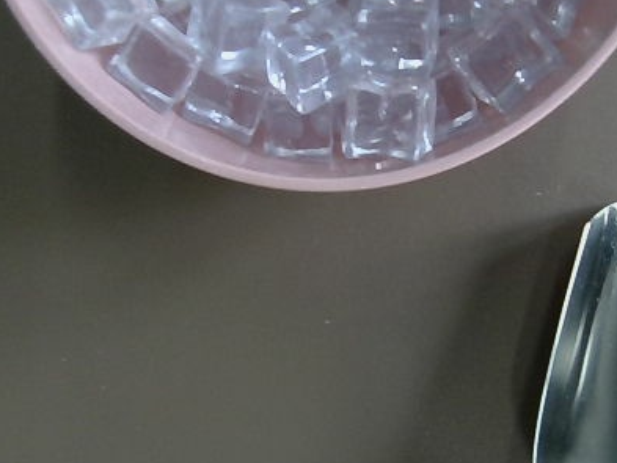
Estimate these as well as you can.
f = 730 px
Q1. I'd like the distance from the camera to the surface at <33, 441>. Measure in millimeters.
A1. 313 mm.

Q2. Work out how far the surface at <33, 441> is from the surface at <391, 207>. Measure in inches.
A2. 7.2 in.

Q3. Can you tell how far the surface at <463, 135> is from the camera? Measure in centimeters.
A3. 20.5 cm.

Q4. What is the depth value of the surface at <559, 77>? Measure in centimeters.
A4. 19.8 cm.

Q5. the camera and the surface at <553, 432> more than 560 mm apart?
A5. Nope.

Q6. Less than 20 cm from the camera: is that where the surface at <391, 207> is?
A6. Nope.

